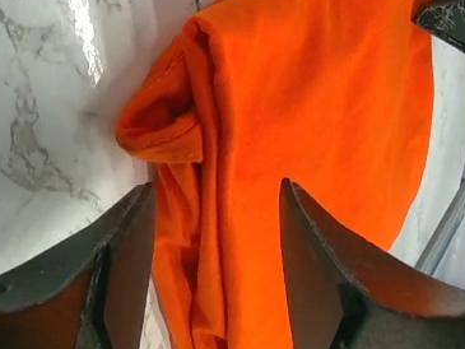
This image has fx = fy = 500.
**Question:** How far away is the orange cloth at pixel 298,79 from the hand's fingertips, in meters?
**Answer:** About 0.063 meters from the orange cloth at pixel 298,79.

